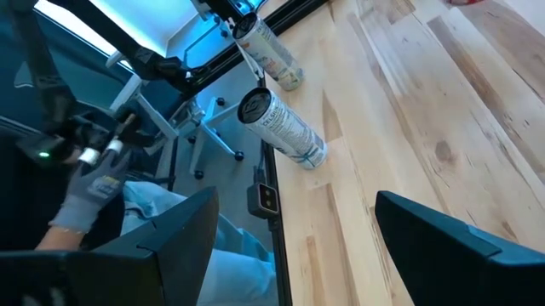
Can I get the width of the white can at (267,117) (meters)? 0.053 m
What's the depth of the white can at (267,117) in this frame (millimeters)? 346 mm
